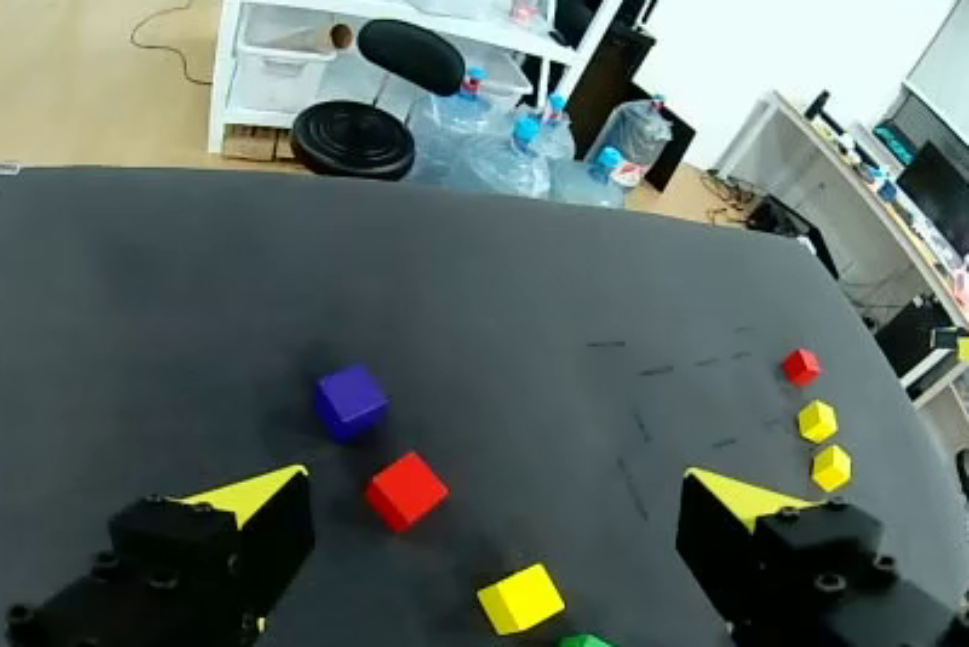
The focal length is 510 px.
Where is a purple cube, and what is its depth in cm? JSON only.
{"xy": [350, 401], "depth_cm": 26.9}
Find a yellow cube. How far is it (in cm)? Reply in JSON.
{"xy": [522, 599], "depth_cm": 22.8}
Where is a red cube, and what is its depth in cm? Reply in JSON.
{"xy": [408, 490], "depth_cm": 24.8}
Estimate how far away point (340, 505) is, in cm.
25.4
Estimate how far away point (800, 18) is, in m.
2.016
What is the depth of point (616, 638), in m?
0.254
